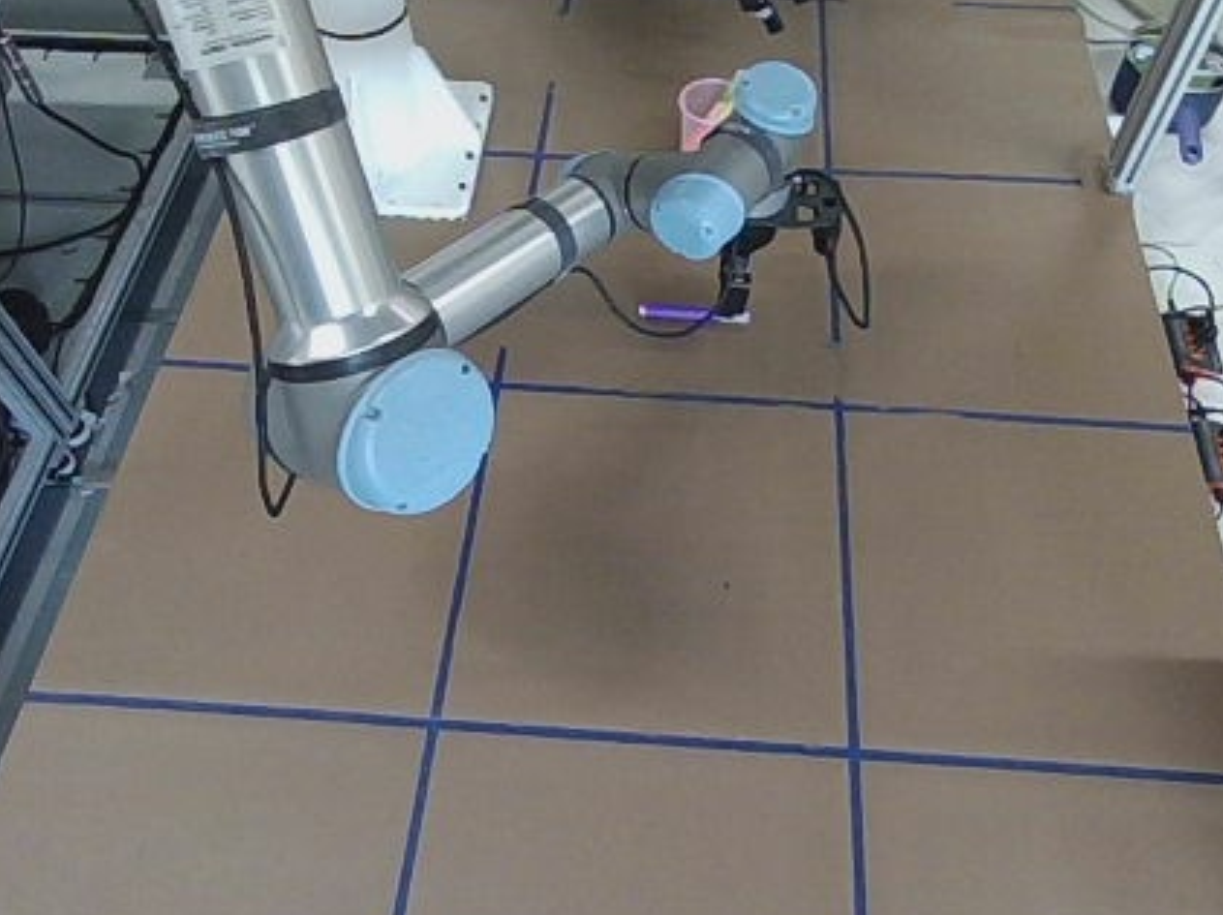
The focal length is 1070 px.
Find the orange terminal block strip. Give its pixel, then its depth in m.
(1221, 440), 1.293 m
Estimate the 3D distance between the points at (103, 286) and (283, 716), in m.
1.62
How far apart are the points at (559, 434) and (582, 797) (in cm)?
40.8
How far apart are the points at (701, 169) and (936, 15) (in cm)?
93.3
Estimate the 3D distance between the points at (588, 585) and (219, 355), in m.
0.54
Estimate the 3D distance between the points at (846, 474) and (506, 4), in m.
0.98
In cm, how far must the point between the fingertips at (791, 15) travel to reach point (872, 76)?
20.4
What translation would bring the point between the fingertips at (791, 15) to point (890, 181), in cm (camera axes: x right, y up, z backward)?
13.7, -21.7, -2.1
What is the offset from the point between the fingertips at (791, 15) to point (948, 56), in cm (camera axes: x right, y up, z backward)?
26.3, 0.8, -18.1
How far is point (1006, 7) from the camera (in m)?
1.69
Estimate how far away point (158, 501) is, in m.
1.16
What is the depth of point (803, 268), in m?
1.36
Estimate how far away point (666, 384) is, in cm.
125.8
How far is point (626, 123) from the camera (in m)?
1.52
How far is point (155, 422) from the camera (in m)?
1.22
